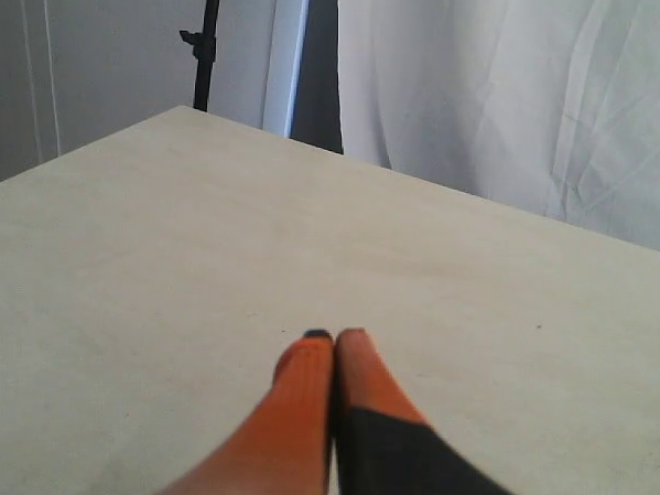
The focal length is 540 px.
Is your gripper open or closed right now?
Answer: My gripper looks closed, with its orange fingers together.
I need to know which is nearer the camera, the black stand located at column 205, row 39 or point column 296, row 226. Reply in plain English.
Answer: Of the black stand located at column 205, row 39 and point column 296, row 226, the camera is closer to point column 296, row 226.
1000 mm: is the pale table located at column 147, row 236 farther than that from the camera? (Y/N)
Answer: N
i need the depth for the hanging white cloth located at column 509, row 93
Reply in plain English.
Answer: In this image, the depth of the hanging white cloth located at column 509, row 93 is roughly 676 mm.
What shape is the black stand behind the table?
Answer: It is a thin, upright pole with a small knob sticking out to one side.
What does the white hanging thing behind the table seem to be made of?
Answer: It seems to be made of fabric.
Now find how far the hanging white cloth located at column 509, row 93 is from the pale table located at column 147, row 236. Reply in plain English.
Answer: The vector from the pale table located at column 147, row 236 to the hanging white cloth located at column 509, row 93 has a length of 480 mm.
